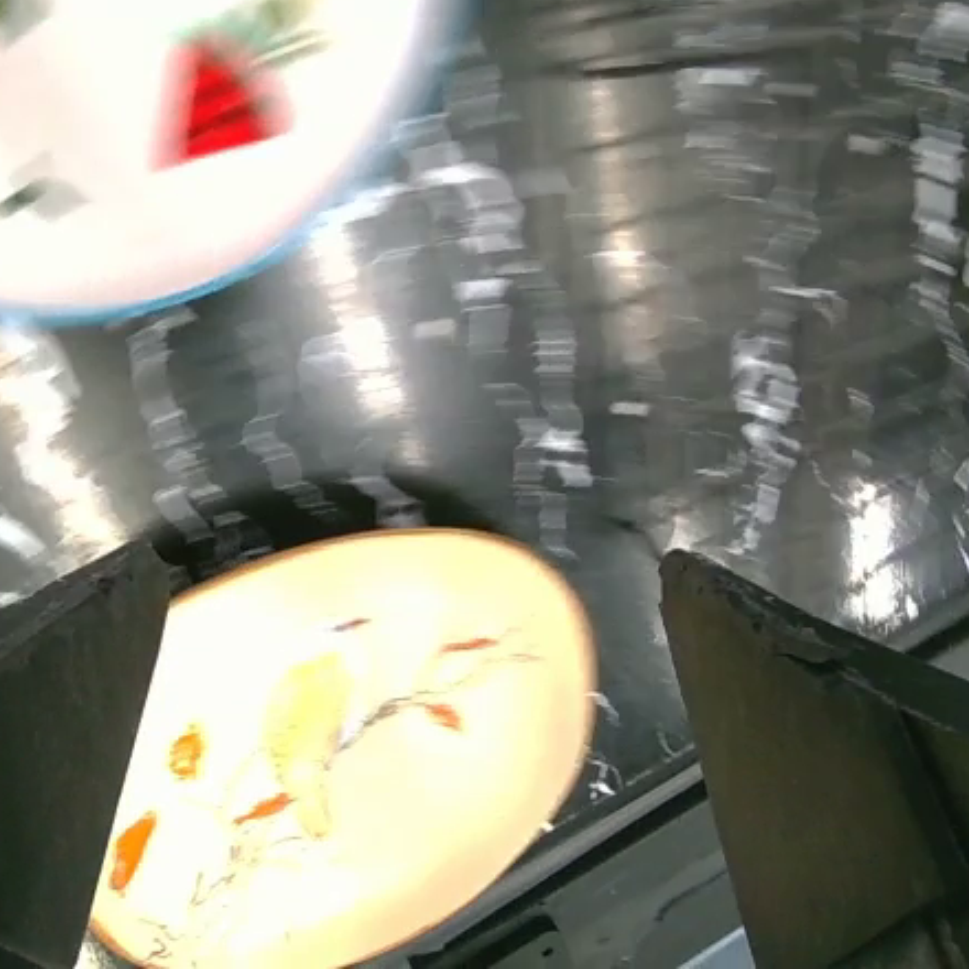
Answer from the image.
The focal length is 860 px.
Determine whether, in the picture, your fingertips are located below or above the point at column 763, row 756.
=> above
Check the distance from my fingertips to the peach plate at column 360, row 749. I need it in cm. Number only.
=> 20.5
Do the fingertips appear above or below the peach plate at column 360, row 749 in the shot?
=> above
